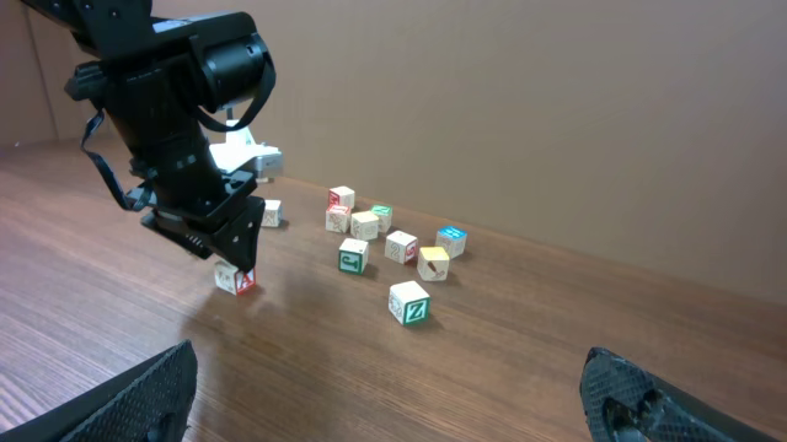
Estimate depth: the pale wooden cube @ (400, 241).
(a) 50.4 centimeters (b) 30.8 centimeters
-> (a)
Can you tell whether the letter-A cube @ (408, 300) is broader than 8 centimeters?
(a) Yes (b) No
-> (b)
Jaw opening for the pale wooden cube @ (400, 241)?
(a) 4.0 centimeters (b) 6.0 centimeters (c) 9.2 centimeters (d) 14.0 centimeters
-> (a)
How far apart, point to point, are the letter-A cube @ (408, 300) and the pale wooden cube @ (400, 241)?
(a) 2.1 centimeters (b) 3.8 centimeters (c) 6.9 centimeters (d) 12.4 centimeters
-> (d)
